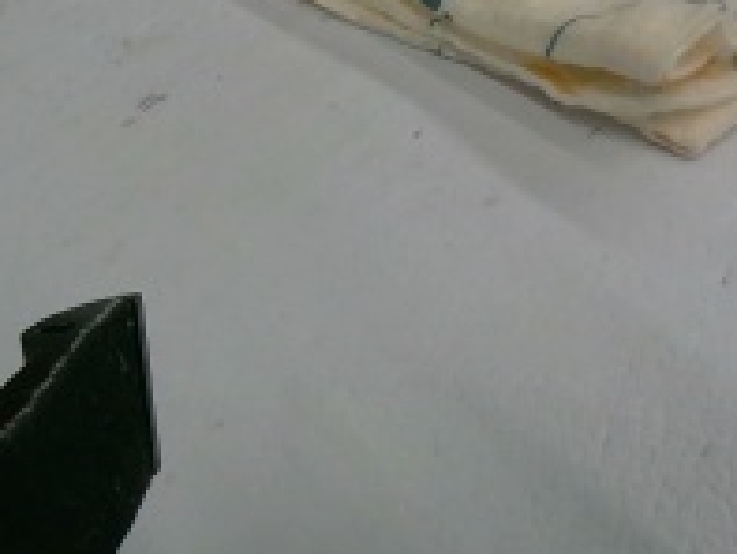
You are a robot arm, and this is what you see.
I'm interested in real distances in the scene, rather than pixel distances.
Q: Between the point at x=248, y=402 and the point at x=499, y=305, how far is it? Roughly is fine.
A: Approximately 6 cm
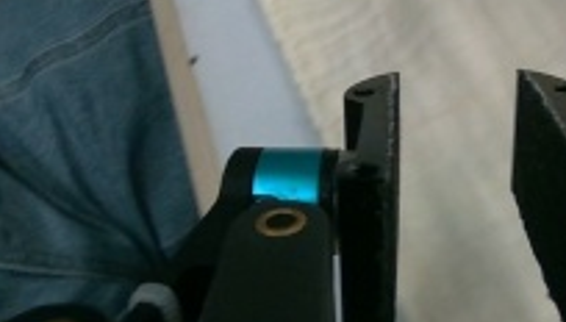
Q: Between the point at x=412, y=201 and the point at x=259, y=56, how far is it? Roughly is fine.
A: Approximately 7 cm
